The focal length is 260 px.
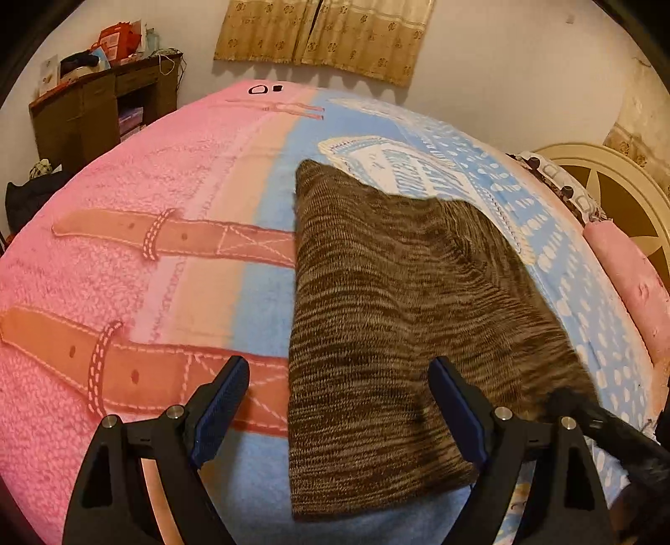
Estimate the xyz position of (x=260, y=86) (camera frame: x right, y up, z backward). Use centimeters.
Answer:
(-27.7, 71.8, -67.7)

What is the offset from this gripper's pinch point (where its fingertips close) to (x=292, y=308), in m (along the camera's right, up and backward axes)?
(-0.028, 0.022, -0.030)

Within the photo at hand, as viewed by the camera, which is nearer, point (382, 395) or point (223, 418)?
point (223, 418)

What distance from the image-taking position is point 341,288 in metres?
0.135

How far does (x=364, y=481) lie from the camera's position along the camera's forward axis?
8.9 centimetres

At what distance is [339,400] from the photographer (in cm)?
11.0

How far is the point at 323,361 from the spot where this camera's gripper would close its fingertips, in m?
0.014

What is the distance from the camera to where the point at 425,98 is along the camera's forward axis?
1488 mm

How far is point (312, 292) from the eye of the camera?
0.139 metres

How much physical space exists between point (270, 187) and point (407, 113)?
0.946 m

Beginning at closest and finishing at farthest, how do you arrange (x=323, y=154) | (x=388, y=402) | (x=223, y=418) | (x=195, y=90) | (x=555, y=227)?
(x=223, y=418) < (x=388, y=402) < (x=323, y=154) < (x=555, y=227) < (x=195, y=90)

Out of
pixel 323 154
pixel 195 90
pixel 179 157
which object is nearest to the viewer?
pixel 179 157

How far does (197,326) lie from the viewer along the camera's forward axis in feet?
0.427

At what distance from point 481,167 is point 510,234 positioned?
338 mm

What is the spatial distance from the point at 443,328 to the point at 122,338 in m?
0.193

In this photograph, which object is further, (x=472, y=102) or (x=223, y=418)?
(x=472, y=102)

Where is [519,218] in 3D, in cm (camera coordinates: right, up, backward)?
(34.0, 13.2, -38.4)

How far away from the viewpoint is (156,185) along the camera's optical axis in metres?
0.192

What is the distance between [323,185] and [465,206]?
15.4 centimetres

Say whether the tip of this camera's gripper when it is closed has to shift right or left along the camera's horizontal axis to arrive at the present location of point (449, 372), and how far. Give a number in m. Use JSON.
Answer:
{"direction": "right", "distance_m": 0.046}

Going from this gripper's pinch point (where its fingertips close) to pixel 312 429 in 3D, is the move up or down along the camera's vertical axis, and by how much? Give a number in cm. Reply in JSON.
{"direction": "down", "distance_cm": 2.9}

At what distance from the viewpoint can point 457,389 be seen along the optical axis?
8.4 cm

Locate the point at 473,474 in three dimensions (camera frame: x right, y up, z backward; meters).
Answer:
(0.070, -0.096, -0.094)

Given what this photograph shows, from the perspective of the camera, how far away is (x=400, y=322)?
0.457 ft

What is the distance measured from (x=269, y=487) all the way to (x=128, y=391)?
0.280ft

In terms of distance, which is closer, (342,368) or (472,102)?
(342,368)

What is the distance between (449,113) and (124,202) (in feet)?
7.183
